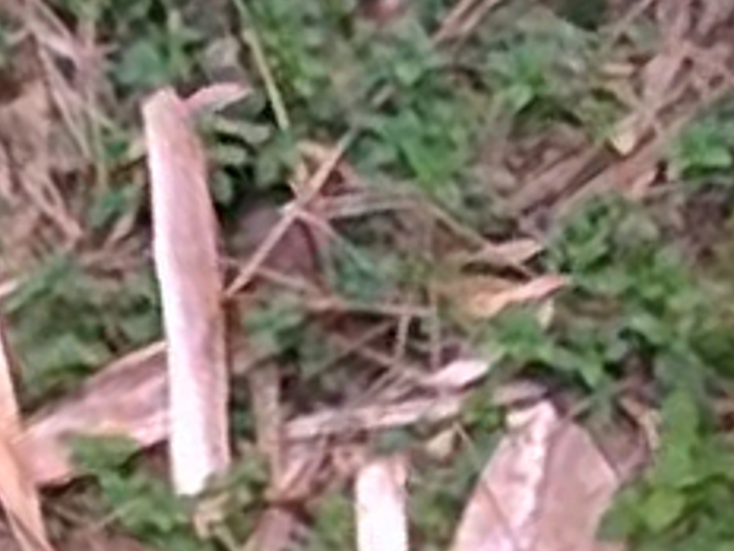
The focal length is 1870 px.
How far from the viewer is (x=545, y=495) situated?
162.5cm

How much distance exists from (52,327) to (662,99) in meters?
0.616

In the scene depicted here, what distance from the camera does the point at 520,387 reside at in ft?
5.521

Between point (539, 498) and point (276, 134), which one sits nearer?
point (539, 498)

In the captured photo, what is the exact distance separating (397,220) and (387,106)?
124mm

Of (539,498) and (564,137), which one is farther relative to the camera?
(564,137)

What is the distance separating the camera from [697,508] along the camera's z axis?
156.6 cm

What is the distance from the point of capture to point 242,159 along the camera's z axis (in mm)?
1771

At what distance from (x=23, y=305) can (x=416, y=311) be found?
0.350m

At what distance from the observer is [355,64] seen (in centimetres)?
183.8

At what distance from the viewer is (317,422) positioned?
171.9cm

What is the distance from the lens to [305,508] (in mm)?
1659

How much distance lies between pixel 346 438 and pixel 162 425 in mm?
164

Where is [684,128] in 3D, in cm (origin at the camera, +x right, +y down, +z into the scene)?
(30.6, -14.3, 179.1)

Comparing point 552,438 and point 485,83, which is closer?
point 552,438

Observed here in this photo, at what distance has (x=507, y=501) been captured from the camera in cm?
162.0

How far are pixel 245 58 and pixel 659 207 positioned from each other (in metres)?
0.452

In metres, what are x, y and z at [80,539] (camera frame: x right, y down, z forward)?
(-0.248, 0.231, 1.673)

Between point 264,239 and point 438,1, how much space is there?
0.342 m

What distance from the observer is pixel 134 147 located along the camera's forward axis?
1860mm

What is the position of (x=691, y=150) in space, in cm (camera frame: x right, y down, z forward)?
(30.9, -12.0, 177.3)
